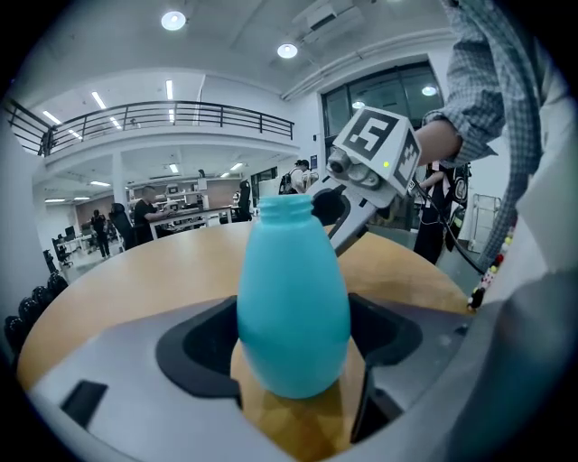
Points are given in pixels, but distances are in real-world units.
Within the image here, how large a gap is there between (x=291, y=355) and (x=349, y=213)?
14.8cm

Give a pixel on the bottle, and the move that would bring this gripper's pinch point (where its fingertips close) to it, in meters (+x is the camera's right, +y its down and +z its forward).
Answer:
[293, 297], offset (-0.006, -0.020, -0.046)

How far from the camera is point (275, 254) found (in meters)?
0.068

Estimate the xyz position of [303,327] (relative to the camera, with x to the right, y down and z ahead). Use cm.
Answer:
(0.7, 5.1, 6.2)

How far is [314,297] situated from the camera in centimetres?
6.4

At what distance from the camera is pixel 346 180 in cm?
16.0

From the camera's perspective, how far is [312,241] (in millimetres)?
71

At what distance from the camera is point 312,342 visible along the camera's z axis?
0.062 metres

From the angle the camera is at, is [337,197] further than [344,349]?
Yes

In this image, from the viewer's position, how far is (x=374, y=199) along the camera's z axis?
0.138 meters

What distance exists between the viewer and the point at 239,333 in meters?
0.075

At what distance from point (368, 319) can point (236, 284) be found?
8.97 inches

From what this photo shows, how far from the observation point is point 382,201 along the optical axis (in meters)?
0.133

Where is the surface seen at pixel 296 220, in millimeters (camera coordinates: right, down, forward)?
(3, -5, 73)

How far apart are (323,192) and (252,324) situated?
17.2cm

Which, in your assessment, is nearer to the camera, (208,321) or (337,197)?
(208,321)

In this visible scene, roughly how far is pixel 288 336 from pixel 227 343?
41 mm
